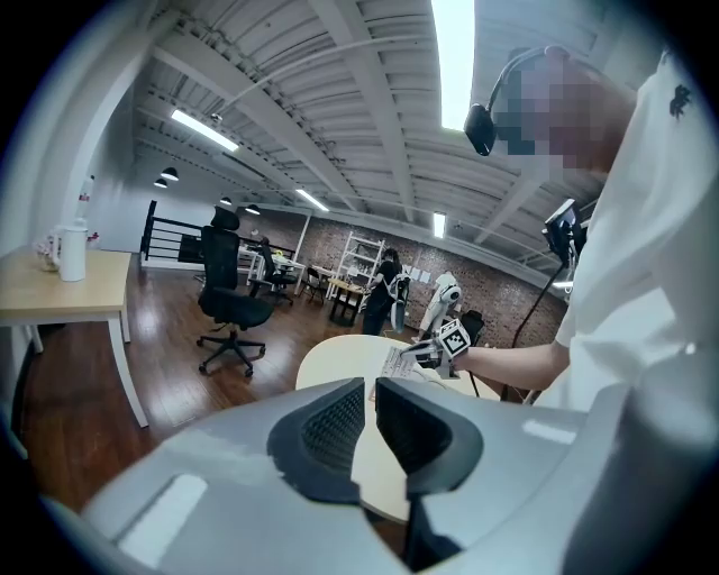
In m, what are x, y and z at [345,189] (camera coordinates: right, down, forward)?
(-0.382, -2.317, 3.536)

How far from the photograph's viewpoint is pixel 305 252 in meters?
5.174

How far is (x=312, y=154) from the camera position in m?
2.385

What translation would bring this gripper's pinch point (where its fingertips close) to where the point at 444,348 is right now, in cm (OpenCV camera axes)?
(20.4, 9.8, 29.2)

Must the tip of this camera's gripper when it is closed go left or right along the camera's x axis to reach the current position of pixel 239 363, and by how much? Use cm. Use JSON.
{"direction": "left", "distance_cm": 108.4}

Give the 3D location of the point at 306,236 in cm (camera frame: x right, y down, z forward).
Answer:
(-179.1, -172.7, 514.5)

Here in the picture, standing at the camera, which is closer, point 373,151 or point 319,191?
point 373,151

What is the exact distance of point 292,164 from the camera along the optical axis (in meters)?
3.257

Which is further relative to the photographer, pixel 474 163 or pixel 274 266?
pixel 274 266

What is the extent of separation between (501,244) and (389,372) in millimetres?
4403

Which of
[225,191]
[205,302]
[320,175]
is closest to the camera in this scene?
[205,302]

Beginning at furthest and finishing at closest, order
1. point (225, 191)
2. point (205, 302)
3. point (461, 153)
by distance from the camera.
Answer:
point (225, 191)
point (461, 153)
point (205, 302)

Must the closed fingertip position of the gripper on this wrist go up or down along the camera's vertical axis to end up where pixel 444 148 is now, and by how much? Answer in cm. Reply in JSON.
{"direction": "up", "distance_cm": 181.2}

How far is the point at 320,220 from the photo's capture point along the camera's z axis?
494.7cm

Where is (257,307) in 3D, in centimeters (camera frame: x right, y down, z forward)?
(-91.3, 14.8, 134.7)

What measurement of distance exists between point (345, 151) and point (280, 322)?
9.707 feet

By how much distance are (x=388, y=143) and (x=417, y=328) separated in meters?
3.872

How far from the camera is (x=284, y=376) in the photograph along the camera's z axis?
4.404ft

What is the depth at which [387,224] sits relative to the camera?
13.997 feet

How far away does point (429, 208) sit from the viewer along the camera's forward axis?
3.291 m

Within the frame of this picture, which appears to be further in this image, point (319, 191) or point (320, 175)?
point (319, 191)

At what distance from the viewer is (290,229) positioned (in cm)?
524.9

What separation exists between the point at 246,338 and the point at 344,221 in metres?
4.025

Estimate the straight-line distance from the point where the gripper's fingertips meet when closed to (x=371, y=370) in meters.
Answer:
0.638

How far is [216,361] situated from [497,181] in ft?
12.315

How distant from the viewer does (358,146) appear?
215.9cm

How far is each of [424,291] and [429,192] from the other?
2.284 meters
